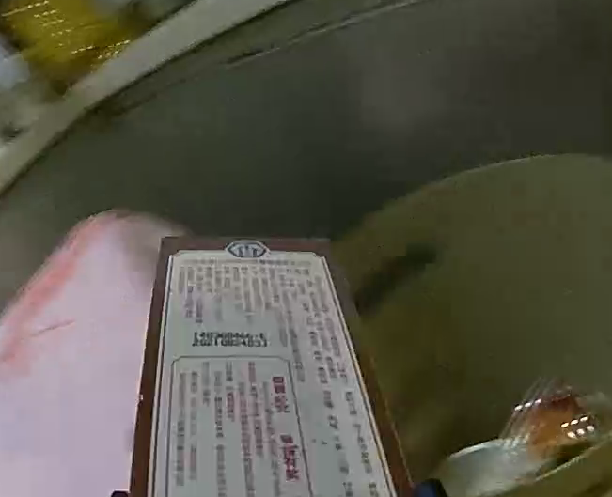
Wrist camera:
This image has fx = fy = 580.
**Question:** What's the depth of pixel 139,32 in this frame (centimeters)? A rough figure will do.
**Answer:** around 111 centimeters

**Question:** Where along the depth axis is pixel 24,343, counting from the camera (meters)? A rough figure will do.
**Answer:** around 0.43 meters

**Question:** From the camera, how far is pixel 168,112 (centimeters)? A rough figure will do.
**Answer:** around 79 centimeters

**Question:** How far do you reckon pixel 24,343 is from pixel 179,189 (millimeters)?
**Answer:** around 534 millimeters

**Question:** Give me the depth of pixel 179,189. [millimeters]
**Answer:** around 932 millimeters

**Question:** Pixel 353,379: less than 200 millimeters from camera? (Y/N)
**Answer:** Y

